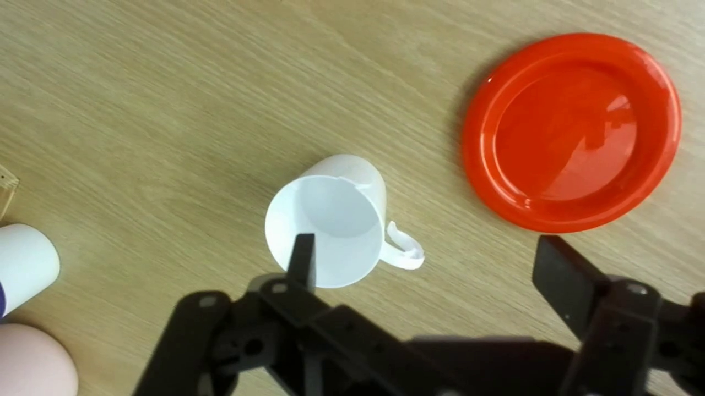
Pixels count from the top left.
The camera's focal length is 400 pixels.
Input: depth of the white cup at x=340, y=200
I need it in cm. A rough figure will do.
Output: 31 centimeters from the camera.
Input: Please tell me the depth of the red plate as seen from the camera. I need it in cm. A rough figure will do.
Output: About 27 centimeters from the camera.
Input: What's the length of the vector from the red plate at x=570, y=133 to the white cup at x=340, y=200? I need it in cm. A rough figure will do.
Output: Looks like 17 centimeters.
